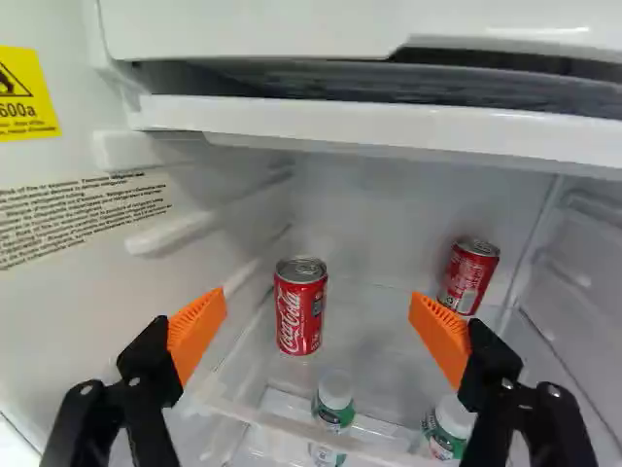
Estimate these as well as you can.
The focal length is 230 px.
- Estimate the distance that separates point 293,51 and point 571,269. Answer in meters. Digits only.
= 0.391
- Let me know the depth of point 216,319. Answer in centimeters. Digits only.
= 16.5
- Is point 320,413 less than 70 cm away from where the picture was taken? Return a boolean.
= true
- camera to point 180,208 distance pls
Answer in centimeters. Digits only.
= 17.1
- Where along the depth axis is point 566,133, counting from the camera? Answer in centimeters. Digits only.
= 8.2
